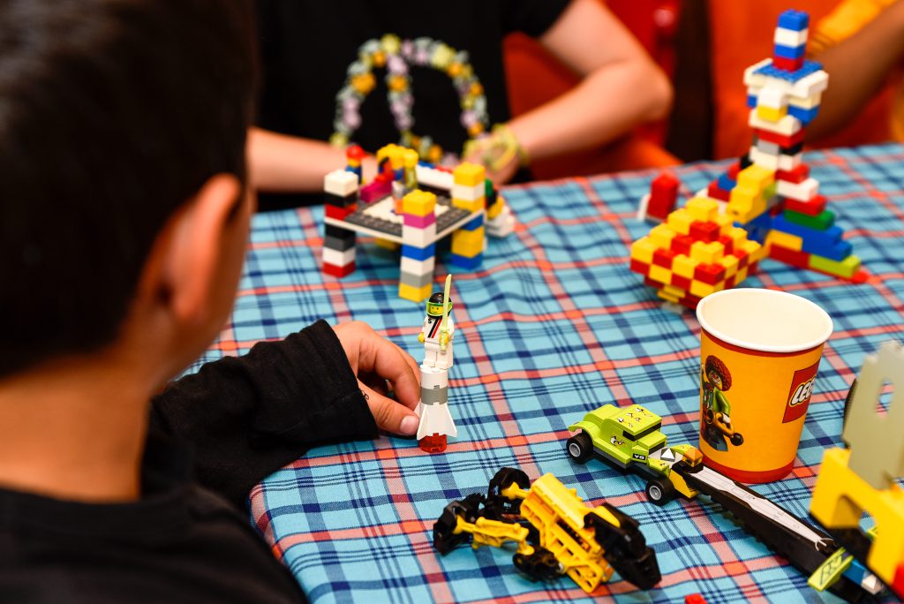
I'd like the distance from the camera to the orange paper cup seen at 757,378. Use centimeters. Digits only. 87.2
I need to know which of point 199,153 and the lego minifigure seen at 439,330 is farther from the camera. lego minifigure seen at 439,330
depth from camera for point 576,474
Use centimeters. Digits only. 90.4
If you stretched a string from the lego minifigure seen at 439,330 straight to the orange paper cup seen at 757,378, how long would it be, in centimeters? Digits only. 18.2
